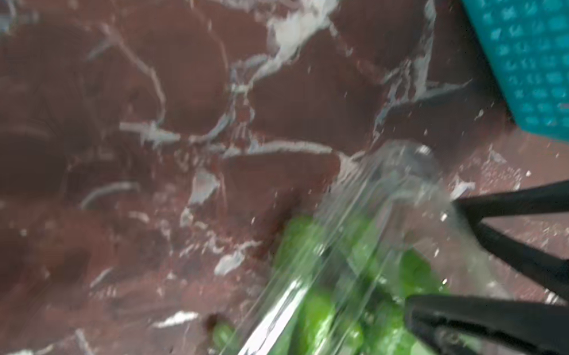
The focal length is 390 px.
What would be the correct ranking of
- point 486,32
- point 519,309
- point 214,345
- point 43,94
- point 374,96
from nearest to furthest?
point 519,309 < point 43,94 < point 214,345 < point 374,96 < point 486,32

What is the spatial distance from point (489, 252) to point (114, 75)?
6.71 inches

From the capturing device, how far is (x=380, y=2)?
20.6cm

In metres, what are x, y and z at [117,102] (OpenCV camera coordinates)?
(-0.056, -0.024, 0.151)

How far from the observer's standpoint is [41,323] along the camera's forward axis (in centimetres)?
14.1

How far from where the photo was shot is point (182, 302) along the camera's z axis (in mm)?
161

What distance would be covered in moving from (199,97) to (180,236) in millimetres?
52

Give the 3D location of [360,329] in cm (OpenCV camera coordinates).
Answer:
(3.3, 6.1, 15.8)

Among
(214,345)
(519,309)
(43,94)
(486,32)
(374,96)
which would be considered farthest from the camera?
(486,32)

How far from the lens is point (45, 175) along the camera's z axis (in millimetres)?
142

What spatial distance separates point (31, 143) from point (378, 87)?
0.488 feet

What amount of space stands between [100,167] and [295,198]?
0.077 metres

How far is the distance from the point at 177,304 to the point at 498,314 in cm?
11.9

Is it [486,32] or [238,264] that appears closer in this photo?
[238,264]

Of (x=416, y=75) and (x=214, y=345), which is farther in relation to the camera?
(x=416, y=75)

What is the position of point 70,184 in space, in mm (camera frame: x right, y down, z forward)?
(-69, 3, 145)

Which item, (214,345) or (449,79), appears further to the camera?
(449,79)

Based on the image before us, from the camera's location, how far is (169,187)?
15.9 centimetres

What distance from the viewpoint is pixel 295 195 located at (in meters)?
0.183

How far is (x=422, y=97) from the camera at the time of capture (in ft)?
0.723

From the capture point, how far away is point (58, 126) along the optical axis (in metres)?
0.144

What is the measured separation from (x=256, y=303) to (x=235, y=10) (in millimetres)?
117

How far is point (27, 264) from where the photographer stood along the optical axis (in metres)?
0.140
